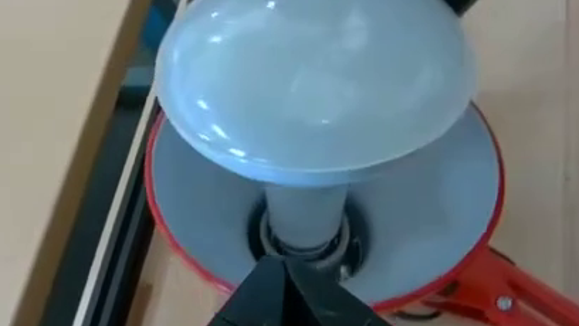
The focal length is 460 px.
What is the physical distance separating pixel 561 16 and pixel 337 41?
0.776ft

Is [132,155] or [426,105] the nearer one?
[426,105]

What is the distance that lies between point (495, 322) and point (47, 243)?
0.29 metres

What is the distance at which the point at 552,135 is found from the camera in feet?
0.91

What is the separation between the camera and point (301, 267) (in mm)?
99

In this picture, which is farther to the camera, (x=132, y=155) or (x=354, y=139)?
(x=132, y=155)

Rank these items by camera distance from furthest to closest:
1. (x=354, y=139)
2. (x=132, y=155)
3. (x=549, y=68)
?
(x=132, y=155) → (x=549, y=68) → (x=354, y=139)

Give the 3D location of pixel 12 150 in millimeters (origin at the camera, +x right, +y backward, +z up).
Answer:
(-232, -362, 11)

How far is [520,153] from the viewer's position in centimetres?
27.6

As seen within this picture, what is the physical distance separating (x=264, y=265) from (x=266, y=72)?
5.9cm

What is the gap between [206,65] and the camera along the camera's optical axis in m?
0.13

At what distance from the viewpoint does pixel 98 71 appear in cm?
37.5

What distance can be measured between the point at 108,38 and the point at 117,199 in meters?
0.15

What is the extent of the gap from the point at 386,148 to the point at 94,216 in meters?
0.27

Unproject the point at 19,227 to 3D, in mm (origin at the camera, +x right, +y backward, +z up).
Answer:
(-205, -326, -48)

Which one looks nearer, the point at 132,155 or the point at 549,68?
the point at 549,68

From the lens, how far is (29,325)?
0.30m

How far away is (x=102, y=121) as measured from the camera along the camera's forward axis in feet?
1.20

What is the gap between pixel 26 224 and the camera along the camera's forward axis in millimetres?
325

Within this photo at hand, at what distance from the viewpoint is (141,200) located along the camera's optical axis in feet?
1.02

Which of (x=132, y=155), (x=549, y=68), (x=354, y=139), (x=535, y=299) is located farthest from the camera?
(x=132, y=155)

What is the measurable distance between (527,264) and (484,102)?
0.10 metres

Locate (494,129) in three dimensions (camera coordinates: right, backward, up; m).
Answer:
(0.119, -0.286, 0.019)
